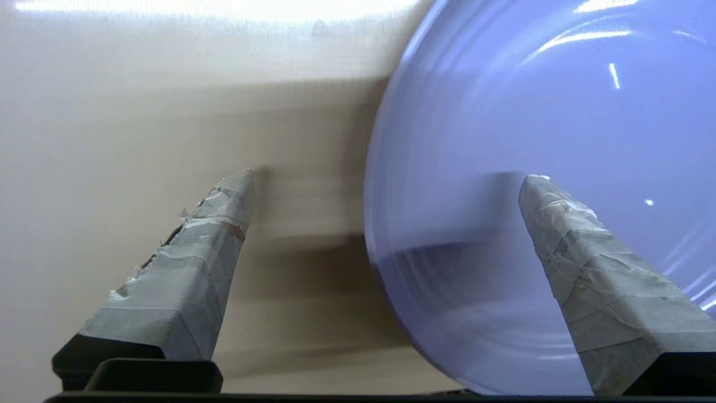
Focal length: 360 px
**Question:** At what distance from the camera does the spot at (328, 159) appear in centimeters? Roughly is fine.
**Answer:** 14 centimetres, roughly.

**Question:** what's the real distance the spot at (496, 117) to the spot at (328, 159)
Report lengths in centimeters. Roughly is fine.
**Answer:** Estimated: 7 centimetres.

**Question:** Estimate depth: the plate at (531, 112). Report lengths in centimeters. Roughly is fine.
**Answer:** Somewhere near 14 centimetres.

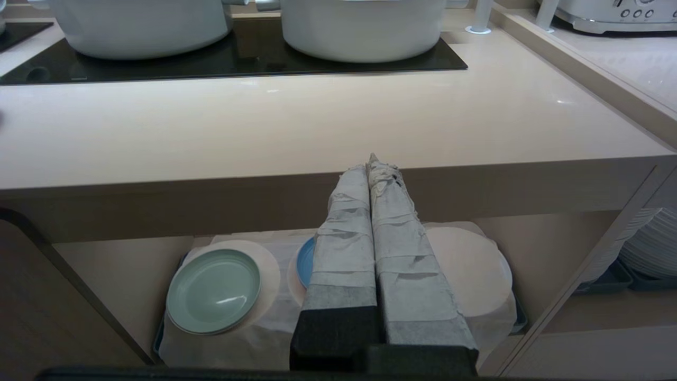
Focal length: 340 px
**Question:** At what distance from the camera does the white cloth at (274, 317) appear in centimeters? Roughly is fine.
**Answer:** 69 centimetres, roughly.

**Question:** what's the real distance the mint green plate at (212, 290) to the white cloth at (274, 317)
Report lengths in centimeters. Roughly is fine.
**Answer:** Estimated: 15 centimetres.

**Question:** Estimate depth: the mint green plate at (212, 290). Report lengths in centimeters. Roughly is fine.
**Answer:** Somewhere near 72 centimetres.

